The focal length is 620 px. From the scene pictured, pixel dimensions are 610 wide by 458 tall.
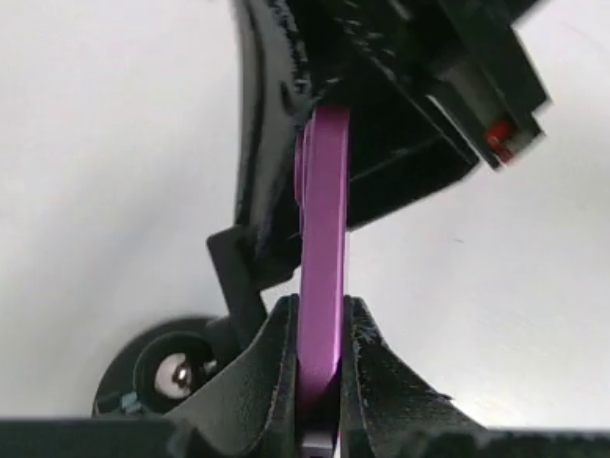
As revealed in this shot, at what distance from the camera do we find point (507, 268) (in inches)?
16.37

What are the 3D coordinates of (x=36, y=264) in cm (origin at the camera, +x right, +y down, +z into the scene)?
(-15.7, 2.1, 36.5)

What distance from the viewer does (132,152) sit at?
40.2 centimetres

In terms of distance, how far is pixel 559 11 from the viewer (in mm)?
510

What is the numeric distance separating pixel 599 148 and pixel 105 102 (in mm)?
364

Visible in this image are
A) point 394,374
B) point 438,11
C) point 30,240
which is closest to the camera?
point 394,374

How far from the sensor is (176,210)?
0.392 metres

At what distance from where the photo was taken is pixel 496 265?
415 mm

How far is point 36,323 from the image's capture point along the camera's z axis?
35.3 cm

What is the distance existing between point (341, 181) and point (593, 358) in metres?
0.348

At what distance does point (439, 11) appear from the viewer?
0.422ft

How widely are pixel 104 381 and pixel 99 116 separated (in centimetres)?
17.4

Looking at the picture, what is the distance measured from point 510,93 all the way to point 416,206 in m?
0.275

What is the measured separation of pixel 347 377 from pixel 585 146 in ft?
1.422

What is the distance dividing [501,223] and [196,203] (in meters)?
0.209

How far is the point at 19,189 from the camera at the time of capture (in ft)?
1.246

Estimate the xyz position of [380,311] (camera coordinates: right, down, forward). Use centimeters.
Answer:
(4.8, 5.2, 38.9)

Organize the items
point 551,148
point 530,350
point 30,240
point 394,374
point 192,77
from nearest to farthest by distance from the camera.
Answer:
point 394,374, point 30,240, point 530,350, point 192,77, point 551,148

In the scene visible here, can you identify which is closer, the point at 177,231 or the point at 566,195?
the point at 177,231

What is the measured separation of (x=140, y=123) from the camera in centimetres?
41.0

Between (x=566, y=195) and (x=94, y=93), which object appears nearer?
(x=94, y=93)

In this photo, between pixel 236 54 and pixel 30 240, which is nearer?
pixel 30 240

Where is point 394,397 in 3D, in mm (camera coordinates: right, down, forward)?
(13, 24, 86)
